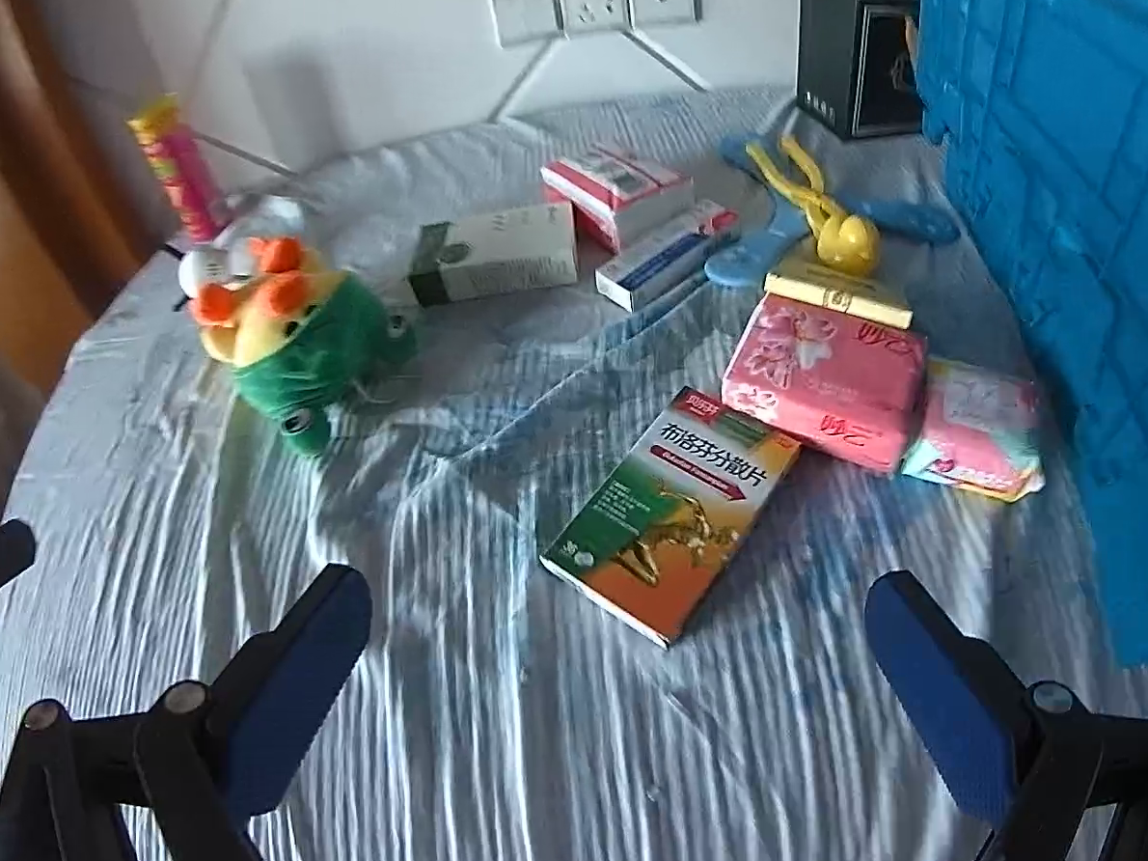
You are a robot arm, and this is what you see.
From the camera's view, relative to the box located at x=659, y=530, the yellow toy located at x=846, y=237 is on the right.
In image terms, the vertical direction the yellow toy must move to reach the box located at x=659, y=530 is down.
